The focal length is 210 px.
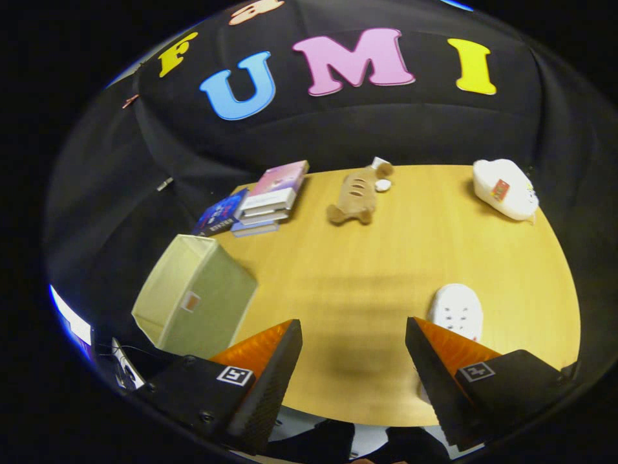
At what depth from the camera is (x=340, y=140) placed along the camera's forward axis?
700 millimetres

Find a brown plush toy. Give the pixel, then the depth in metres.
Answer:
(355, 193), 0.512 metres

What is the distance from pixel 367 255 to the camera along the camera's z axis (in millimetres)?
434

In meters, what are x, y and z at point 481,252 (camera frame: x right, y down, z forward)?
(0.340, 0.044, 0.320)

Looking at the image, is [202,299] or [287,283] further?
[287,283]

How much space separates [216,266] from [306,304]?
0.20 metres

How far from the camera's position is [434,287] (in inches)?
12.52

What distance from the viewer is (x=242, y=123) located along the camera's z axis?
0.73 meters

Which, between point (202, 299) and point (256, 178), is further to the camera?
point (256, 178)

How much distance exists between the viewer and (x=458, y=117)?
0.49 m

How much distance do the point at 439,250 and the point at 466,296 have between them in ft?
0.46

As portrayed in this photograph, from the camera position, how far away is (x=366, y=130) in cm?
64.5

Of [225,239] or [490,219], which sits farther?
[225,239]

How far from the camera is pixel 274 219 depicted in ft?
1.99

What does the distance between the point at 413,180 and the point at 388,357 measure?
0.56 meters

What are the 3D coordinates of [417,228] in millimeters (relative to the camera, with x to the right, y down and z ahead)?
(243, -12, 435)

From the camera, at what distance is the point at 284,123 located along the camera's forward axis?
0.70m

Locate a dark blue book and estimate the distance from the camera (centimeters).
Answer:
(220, 214), 72.3 centimeters

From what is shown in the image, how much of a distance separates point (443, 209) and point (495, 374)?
498 mm

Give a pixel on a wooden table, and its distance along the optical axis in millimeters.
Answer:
(388, 258), 406 millimeters

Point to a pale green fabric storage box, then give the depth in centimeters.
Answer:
(193, 297), 33.8 centimeters
